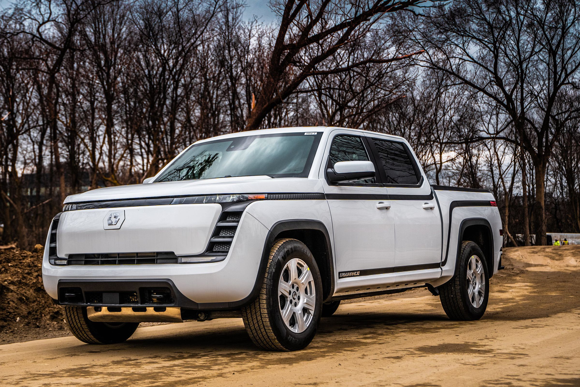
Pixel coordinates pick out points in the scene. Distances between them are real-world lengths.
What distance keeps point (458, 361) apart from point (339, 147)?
2486 mm

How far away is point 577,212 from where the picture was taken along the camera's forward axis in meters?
45.8

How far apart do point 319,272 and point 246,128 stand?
36.6 ft

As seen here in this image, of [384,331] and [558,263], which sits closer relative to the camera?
[384,331]

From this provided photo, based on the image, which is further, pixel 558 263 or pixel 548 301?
pixel 558 263

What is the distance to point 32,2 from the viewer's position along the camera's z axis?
760 inches

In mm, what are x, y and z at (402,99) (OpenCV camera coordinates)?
(4954, -4106, 29906)

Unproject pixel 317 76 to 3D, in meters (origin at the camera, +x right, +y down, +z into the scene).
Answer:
(0.72, -3.09, 18.02)

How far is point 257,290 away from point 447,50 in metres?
23.0

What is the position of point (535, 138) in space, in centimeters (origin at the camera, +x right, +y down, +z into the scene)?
(1146, -257, 3180)

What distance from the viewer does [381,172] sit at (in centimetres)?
711

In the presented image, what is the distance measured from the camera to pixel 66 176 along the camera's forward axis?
25.0m

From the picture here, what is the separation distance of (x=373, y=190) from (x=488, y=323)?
2.33m

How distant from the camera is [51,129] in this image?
930 inches

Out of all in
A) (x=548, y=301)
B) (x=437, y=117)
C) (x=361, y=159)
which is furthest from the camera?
(x=437, y=117)

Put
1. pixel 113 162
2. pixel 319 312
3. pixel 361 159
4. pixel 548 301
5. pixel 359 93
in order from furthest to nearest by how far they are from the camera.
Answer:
pixel 113 162 → pixel 359 93 → pixel 548 301 → pixel 361 159 → pixel 319 312

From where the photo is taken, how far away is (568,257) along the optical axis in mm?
16953

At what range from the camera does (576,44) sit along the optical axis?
2648 cm

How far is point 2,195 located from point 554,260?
16.8 meters

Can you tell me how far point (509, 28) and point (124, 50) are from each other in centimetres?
1504

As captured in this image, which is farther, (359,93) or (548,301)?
(359,93)

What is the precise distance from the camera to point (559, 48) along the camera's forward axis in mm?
26969

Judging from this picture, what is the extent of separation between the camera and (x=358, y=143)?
7055 millimetres
